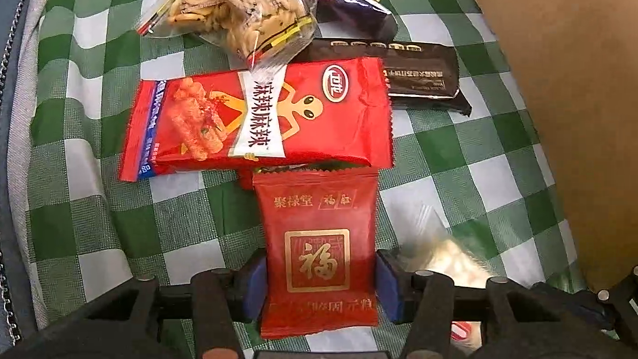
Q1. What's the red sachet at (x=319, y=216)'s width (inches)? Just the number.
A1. 1.8

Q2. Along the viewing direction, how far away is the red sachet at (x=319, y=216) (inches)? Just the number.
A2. 5.7

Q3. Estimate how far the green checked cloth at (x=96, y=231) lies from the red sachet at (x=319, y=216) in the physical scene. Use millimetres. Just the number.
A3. 109

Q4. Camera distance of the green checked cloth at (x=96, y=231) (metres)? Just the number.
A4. 0.140

